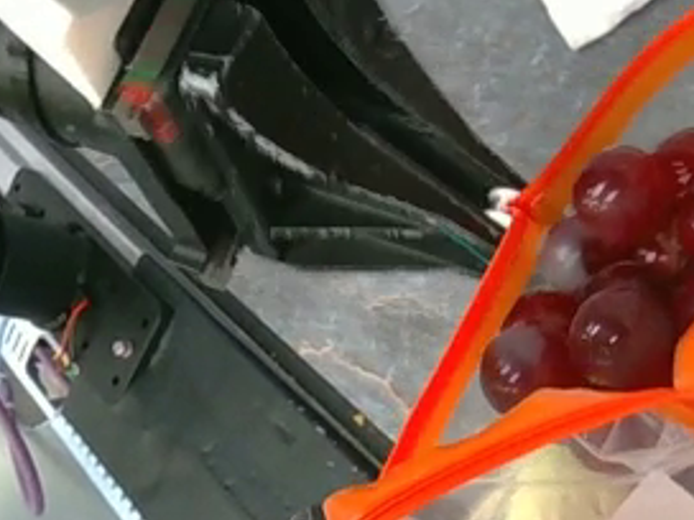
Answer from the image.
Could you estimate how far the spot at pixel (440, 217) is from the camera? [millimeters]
~265 millimeters
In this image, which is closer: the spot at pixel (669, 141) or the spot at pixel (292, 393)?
the spot at pixel (669, 141)
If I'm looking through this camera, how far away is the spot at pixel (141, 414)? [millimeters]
~569 millimeters
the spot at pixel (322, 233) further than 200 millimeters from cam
yes
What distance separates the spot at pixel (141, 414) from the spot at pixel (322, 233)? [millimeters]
~322 millimeters
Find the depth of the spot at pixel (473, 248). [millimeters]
~273 millimeters
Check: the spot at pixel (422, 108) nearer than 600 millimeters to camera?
yes
